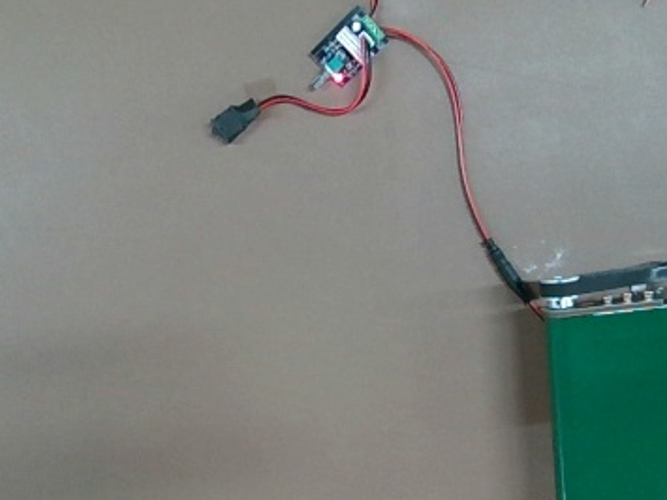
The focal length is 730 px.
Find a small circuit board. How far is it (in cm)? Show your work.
Location: (357, 40)
Edges: (312, 84), (375, 22)
Apparent size = √((375 - 312)² + (84 - 22)²) = 88 px
True size ≈ 6.4 cm
Distance = focal length · true size / apparent size = 730 · 6.4 / 88 = 53.1 cm
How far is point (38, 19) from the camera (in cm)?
55.1
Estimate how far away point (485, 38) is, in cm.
54.6
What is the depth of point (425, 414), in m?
0.596
